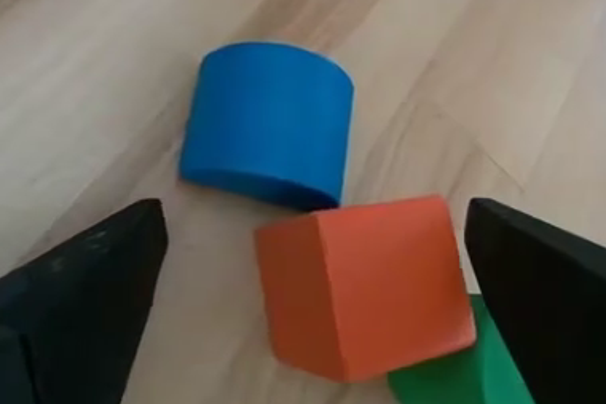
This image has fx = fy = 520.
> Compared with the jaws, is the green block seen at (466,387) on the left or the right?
right
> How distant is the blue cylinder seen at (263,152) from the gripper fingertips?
That's about 2.2 cm.
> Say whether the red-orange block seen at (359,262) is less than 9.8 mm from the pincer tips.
No
